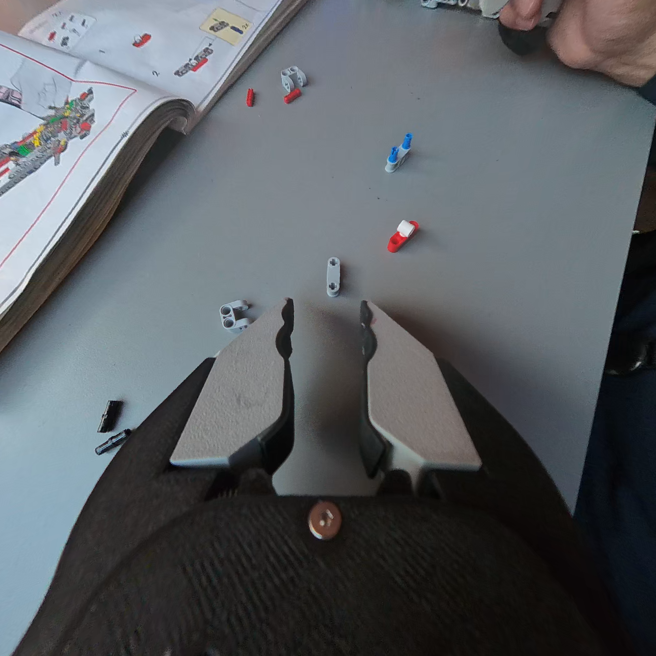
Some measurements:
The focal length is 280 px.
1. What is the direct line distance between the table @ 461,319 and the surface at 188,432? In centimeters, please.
15.2
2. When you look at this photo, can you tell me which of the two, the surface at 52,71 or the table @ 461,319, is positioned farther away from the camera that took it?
surface at 52,71
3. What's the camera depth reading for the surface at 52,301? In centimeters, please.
16.7
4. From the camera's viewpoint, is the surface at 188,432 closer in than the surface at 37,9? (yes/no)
yes
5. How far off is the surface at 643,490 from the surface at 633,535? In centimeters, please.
2.9
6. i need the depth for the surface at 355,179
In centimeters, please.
19.6
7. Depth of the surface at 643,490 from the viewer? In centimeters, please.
16.4
